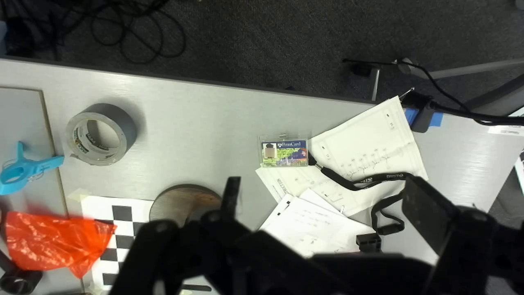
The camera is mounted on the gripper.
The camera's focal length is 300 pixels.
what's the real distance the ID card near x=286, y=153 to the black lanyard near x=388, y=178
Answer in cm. 21.3 cm
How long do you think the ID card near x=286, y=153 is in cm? 8.6 cm
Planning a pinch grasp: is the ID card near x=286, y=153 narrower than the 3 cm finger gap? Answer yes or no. No
